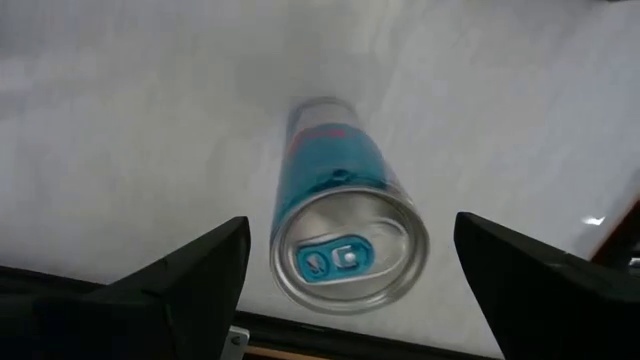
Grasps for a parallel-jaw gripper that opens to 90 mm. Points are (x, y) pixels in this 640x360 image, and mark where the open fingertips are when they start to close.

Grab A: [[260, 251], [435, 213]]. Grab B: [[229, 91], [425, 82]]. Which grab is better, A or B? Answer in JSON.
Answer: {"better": "A", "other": "misses"}

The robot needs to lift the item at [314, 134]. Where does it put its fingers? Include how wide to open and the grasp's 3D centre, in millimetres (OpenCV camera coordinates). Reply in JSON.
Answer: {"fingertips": [[250, 230], [433, 193]], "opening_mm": 76, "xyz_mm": [9, 13, 133]}

